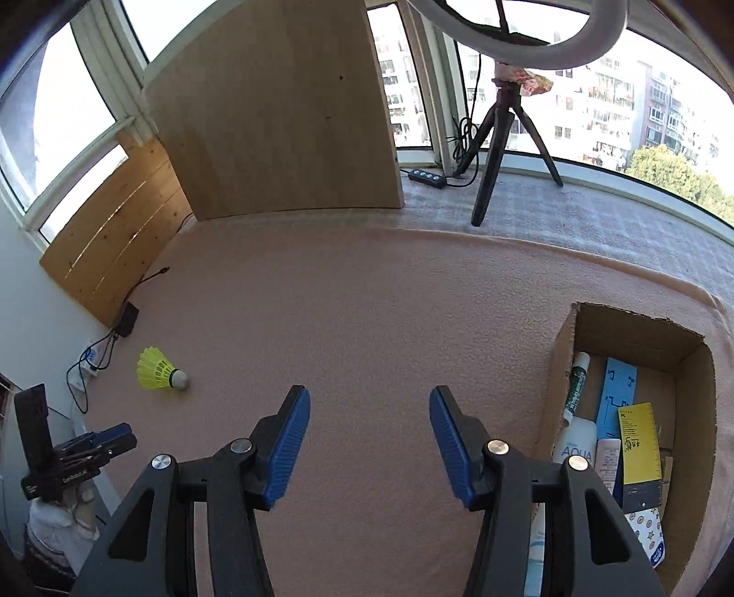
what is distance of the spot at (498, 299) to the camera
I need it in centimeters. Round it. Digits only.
27
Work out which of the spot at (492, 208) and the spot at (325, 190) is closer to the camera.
spot at (492, 208)
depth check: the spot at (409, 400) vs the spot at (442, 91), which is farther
spot at (442, 91)
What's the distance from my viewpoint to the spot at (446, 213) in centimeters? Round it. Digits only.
36
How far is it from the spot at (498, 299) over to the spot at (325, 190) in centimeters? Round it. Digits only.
32
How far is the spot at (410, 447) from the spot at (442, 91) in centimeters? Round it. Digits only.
45
